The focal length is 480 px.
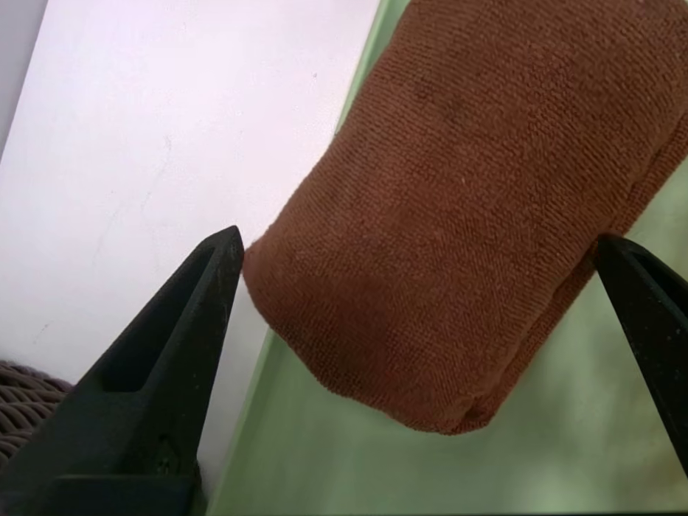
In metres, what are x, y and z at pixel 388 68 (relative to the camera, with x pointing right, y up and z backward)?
(0.011, 0.048, -0.120)

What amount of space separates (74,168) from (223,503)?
16.0 cm

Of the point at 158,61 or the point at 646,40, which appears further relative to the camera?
the point at 158,61

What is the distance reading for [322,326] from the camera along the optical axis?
0.393ft

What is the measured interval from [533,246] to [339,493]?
0.392 feet

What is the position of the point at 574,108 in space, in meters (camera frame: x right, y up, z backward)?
(0.051, 0.033, -0.100)

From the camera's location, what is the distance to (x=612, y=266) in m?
0.11

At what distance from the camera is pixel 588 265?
0.12m

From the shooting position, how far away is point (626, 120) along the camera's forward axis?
0.10 m

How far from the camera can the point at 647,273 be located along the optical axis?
0.10 m

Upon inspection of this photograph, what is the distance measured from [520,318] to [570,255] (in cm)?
1.9

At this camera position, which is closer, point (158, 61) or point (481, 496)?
point (481, 496)

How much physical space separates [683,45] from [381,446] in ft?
0.48

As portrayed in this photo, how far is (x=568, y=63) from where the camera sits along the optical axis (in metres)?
0.10

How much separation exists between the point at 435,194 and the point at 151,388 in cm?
6.9

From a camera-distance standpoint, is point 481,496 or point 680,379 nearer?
point 680,379

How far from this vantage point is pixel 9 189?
0.783ft

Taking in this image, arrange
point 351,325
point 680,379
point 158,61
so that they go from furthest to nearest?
1. point 158,61
2. point 351,325
3. point 680,379

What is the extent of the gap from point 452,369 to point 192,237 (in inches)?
5.11

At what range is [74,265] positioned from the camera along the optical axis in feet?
0.74

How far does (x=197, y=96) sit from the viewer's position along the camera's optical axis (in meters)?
0.20

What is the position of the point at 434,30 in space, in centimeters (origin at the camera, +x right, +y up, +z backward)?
(2.2, 5.4, -11.2)

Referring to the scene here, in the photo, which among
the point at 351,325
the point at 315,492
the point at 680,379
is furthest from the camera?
the point at 315,492
